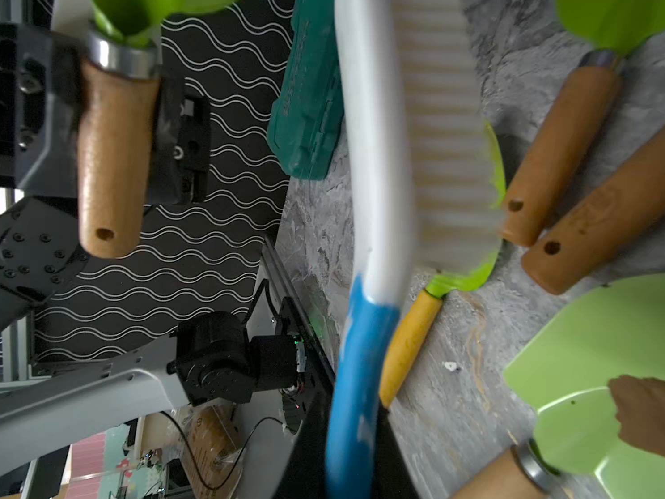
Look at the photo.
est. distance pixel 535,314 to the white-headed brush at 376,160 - 15 cm
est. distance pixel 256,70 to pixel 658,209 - 56 cm
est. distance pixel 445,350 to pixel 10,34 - 28 cm
